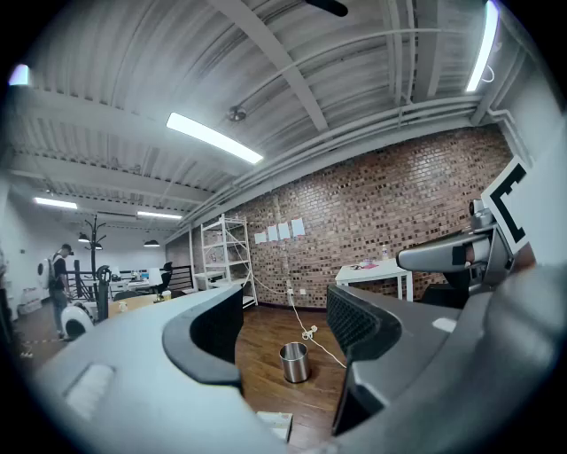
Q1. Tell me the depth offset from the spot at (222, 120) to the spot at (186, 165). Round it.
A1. by 0.7 meters

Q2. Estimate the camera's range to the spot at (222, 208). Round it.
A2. The depth is 3.5 meters.

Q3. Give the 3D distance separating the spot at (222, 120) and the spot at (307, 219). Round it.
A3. The distance is about 2.0 meters.

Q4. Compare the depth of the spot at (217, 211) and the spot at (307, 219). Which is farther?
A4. I think the spot at (217, 211).

